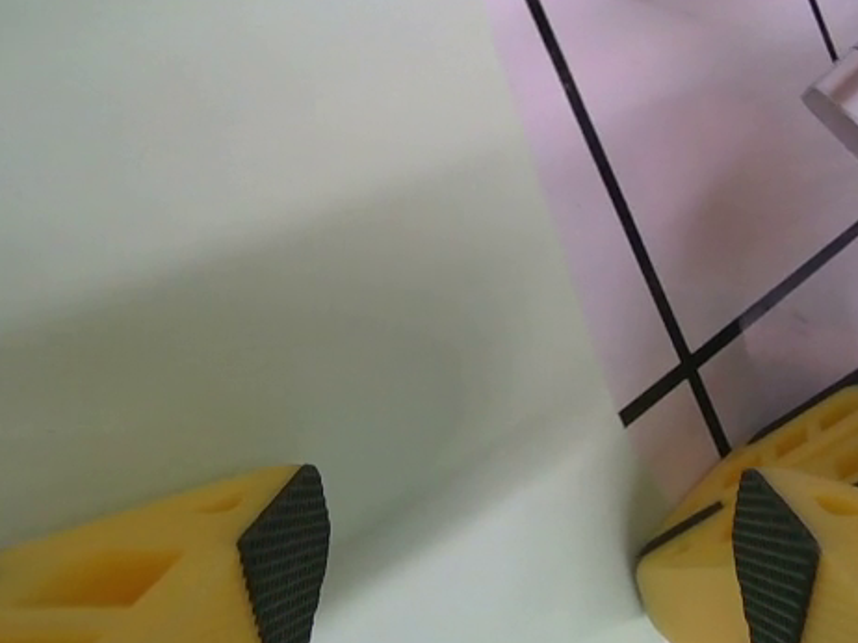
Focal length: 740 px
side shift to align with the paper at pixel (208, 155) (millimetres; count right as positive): -52
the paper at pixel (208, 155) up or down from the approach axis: up
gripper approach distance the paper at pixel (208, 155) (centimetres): 4
